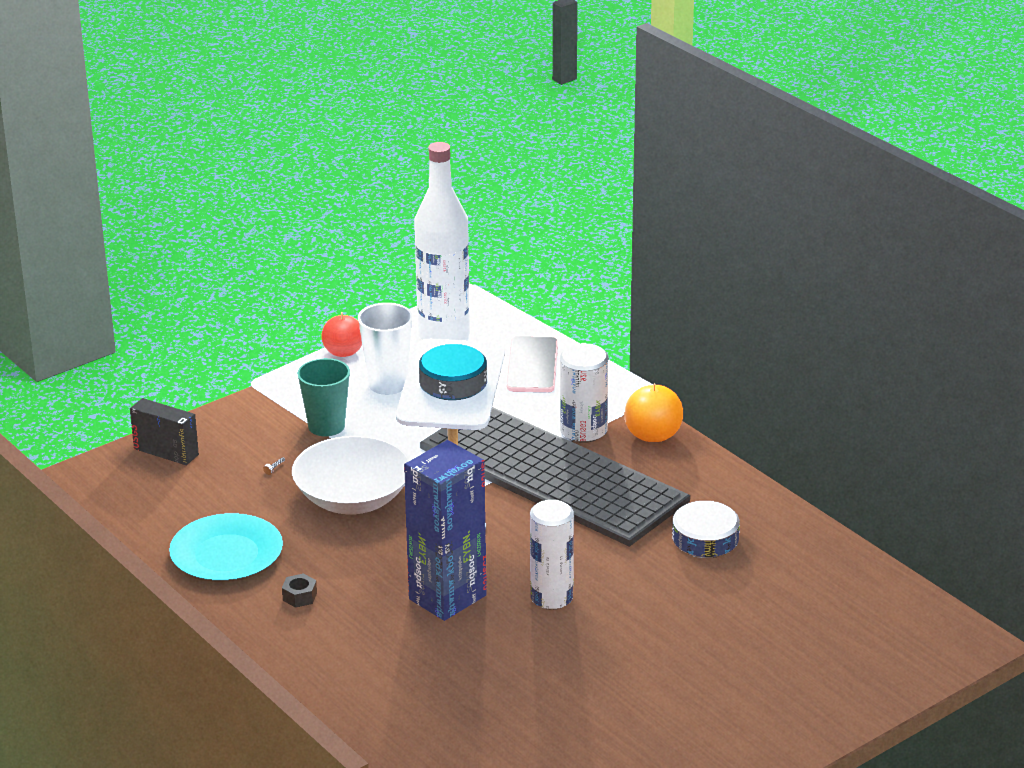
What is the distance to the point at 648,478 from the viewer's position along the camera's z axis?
3347mm

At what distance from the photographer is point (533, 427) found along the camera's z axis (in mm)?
3452

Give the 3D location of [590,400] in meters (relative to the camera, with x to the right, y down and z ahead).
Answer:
(0.105, 0.022, 3.411)

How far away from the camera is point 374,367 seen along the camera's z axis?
353.2cm

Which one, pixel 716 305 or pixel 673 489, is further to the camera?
pixel 716 305

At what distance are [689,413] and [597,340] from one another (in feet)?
4.35

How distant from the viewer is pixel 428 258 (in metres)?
3.60

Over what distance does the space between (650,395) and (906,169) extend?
18.00 inches

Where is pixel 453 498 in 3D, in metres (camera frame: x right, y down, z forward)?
(-0.070, 0.137, 3.038)

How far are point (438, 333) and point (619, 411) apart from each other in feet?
1.02

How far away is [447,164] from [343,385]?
1.168 ft

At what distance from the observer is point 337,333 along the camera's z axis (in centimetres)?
360.7

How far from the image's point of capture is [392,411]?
352.0cm

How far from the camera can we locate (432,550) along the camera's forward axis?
307.7cm

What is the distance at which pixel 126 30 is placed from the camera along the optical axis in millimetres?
6653

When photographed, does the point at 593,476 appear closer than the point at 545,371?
Yes

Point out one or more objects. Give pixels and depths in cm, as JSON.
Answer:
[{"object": "can", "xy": [706, 529], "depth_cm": 321.9}]
